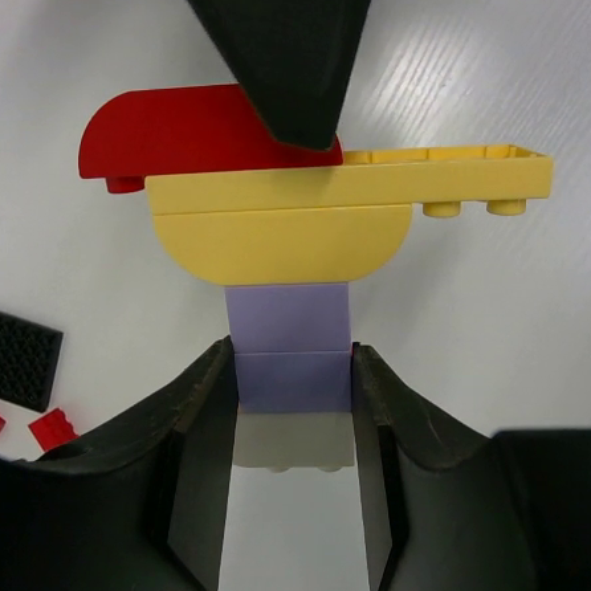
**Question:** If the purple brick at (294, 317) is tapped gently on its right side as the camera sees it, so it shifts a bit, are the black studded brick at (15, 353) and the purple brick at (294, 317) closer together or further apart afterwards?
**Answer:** closer together

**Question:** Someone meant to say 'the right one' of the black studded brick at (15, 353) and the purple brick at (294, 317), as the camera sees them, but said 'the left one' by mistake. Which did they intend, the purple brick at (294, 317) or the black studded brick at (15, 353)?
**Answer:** the purple brick

